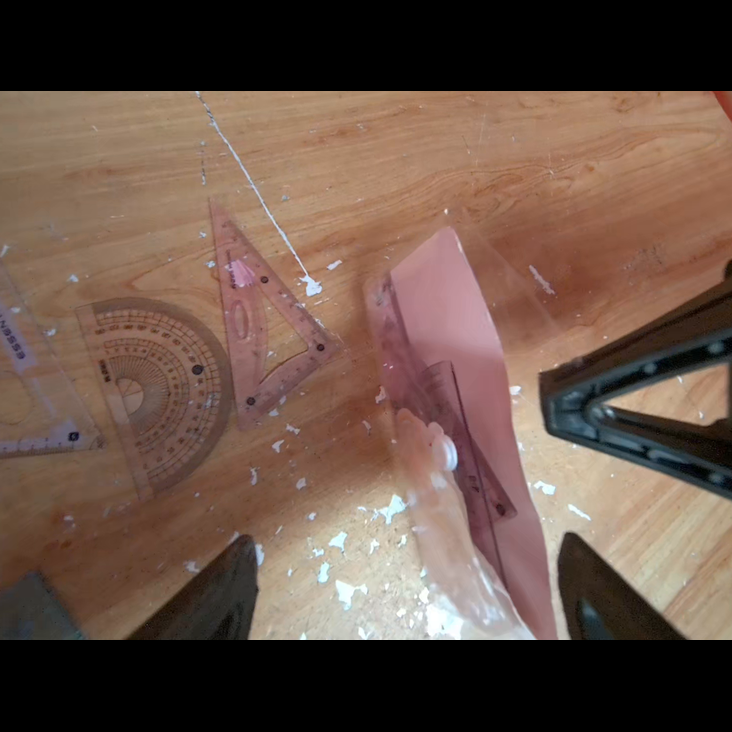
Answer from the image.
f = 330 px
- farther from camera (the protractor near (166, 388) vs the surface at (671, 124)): the surface at (671, 124)
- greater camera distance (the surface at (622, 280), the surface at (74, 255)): the surface at (622, 280)
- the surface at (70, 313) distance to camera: 189 millimetres
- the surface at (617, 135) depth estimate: 304 millimetres
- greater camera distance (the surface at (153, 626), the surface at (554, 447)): the surface at (554, 447)
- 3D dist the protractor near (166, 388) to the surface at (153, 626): 138 millimetres
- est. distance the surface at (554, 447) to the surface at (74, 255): 303 millimetres
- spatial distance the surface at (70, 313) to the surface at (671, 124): 555 millimetres
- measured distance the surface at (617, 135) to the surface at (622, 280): 158 millimetres
